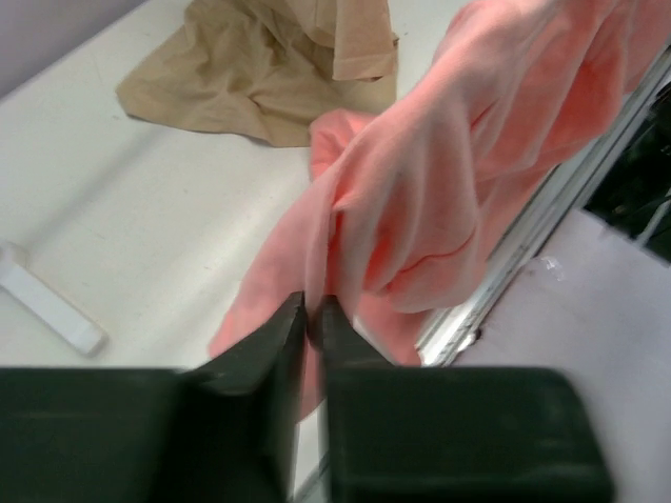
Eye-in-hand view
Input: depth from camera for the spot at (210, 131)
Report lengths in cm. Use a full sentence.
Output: Looking through the camera, the spot at (210, 131) is about 58.1 centimeters away.
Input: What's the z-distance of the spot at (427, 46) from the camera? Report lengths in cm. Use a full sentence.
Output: Seen from the camera, the spot at (427, 46) lies at a depth of 63.7 centimeters.
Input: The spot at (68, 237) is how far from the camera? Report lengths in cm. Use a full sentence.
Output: The photo places the spot at (68, 237) at a depth of 52.3 centimeters.
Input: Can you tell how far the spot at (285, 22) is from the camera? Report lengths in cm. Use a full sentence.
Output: The distance from the camera to the spot at (285, 22) comes out to 62.5 centimeters.
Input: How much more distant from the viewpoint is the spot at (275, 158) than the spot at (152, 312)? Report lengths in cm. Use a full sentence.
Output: The extra depth of the spot at (275, 158) over the spot at (152, 312) is 8.3 centimeters.
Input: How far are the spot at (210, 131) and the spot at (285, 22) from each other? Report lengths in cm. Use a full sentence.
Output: The distance of the spot at (210, 131) from the spot at (285, 22) is about 20.9 centimeters.
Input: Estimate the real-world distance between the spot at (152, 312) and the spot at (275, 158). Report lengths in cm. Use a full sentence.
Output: Taking depth into account, the spot at (152, 312) and the spot at (275, 158) are 25.3 centimeters apart.
